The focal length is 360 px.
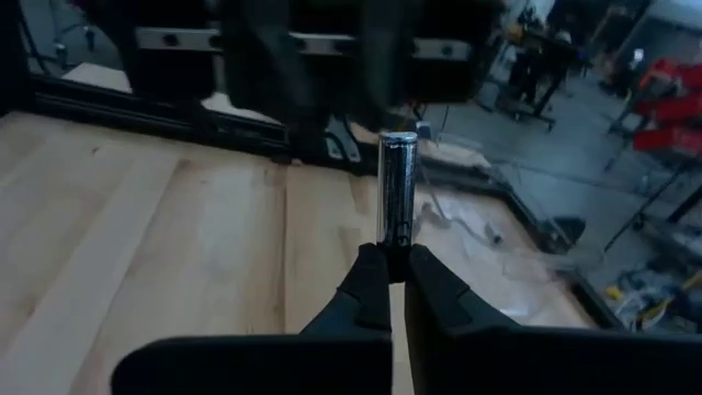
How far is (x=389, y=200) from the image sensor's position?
100mm

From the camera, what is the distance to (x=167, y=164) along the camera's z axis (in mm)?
438

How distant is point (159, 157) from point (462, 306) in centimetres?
46.4

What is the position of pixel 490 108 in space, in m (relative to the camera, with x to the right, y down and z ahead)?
(1.595, -1.055, 4.153)

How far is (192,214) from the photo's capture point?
0.384 metres

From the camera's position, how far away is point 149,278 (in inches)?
12.11

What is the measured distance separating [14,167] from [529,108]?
4684mm

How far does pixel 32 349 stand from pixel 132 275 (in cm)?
7.9

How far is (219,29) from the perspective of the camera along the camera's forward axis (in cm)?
16.1

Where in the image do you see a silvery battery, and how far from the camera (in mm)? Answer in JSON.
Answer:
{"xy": [396, 189], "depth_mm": 99}

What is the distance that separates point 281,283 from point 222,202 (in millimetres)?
131

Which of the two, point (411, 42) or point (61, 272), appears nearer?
point (411, 42)

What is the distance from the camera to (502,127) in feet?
12.428

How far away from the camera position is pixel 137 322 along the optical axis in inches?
10.82

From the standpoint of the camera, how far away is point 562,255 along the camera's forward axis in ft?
1.703

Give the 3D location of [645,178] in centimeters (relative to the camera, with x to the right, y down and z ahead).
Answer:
(291.5, -20.2, 353.5)

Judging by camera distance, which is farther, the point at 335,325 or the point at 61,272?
the point at 61,272

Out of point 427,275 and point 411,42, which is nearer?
point 427,275
